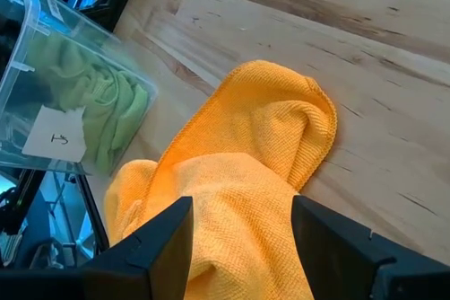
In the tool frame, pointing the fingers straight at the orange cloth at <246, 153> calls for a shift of 1.1 cm to the right and 2.3 cm down.
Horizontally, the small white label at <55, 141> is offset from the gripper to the left.
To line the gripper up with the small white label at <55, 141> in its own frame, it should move 19.4 cm to the left and 4.0 cm down.
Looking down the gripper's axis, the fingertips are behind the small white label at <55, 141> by 21.3 cm.
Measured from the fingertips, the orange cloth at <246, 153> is 12.8 cm away.
